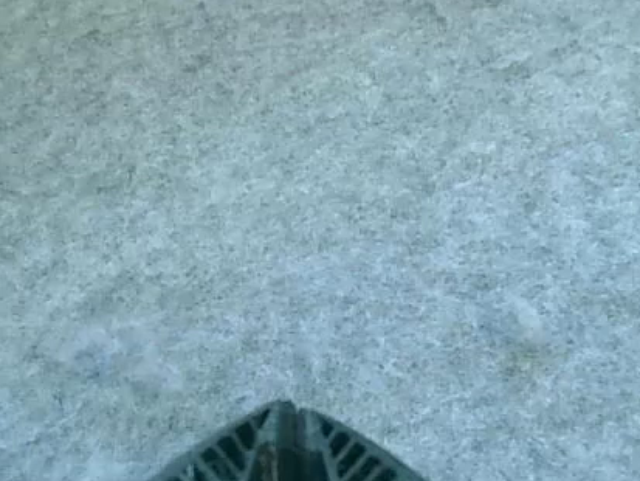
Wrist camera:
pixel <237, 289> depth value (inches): 8.0
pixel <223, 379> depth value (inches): 7.4
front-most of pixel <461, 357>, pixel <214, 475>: pixel <214, 475>
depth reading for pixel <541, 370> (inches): 6.9
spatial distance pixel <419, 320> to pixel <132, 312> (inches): 3.3
